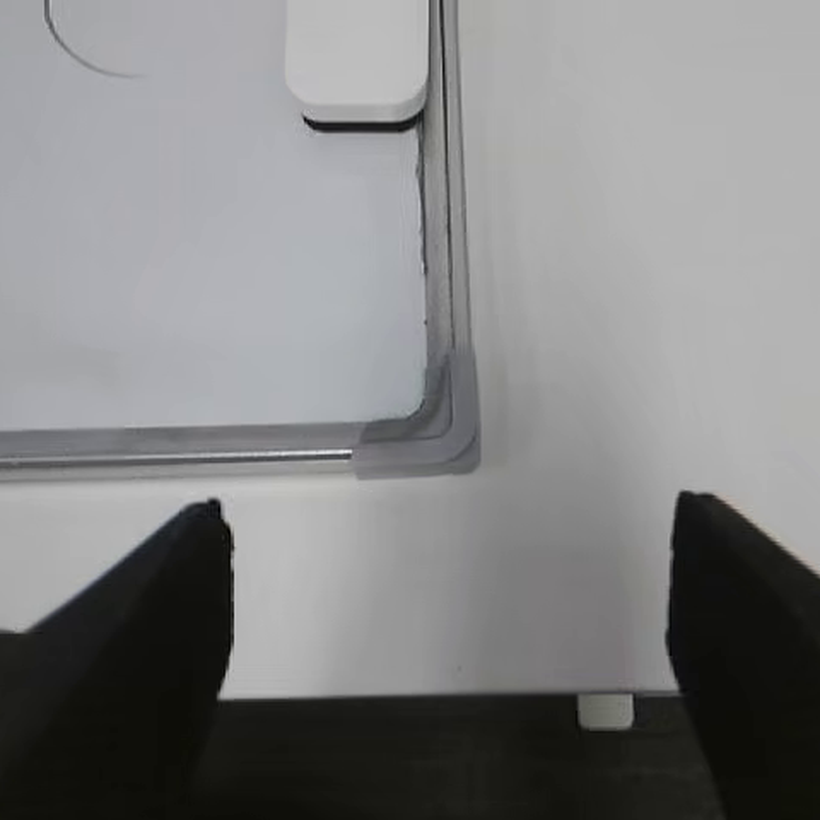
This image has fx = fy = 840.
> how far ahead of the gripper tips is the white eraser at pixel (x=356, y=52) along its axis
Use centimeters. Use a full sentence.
In the pointing direction, the distance still to close between the jaws and the white eraser at pixel (x=356, y=52) is 28.6cm.
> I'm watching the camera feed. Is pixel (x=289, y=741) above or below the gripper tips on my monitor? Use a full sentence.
In the image, pixel (x=289, y=741) is below the gripper tips.
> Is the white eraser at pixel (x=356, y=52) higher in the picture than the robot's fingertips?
Yes.
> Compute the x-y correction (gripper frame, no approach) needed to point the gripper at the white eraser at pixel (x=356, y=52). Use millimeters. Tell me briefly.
Move 34mm to the left and 51mm up.
